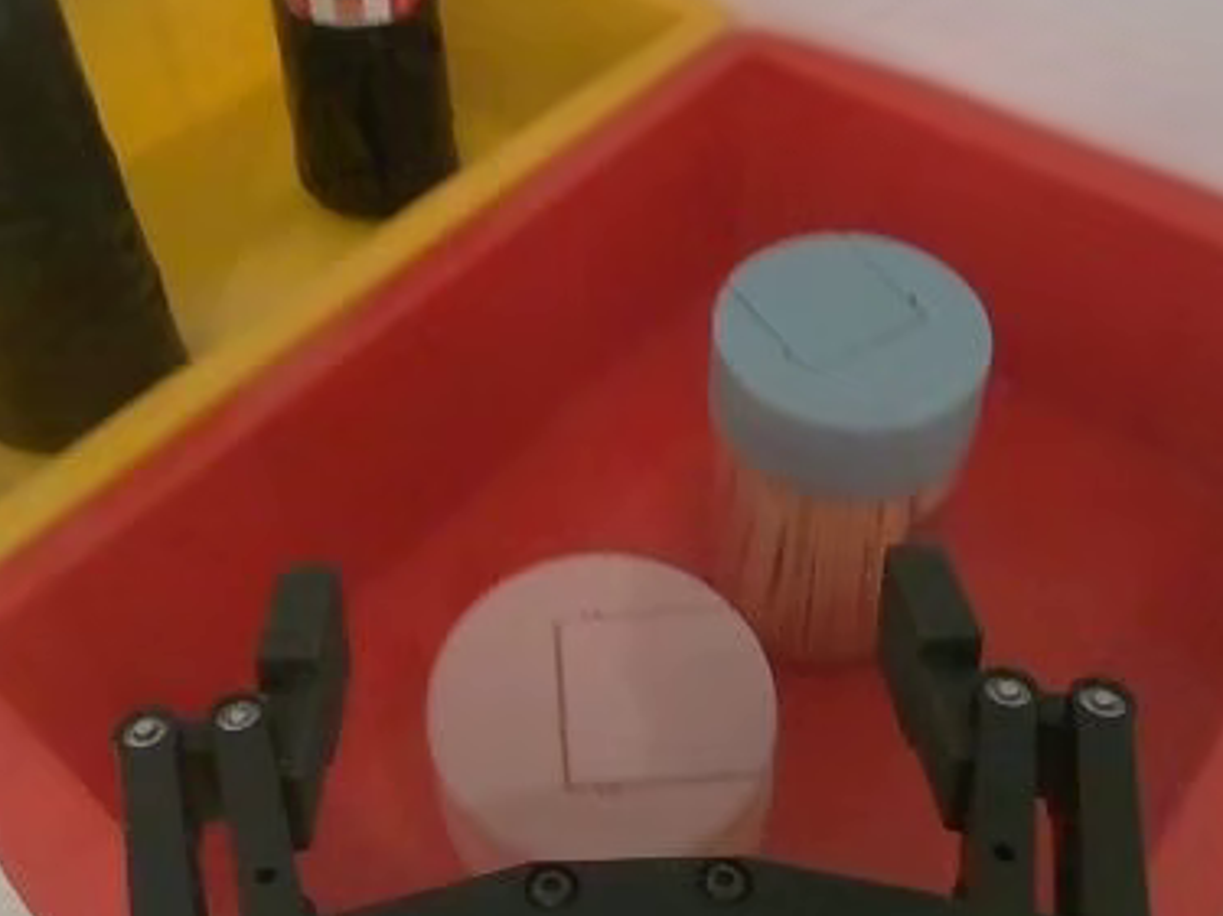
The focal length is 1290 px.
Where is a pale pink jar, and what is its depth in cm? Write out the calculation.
Position in the image: (601, 725)
Edges: (427, 719), (775, 695)
Apparent size = √((775 − 427)² + (719 − 695)²) = 349 px
Actual size ≈ 4.8 cm
Distance from the camera = focal length × actual size / apparent size = 1290 × 4.8 / 349 = 17.7 cm
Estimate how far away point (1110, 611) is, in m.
0.267
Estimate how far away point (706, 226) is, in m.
0.328
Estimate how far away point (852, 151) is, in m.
0.305
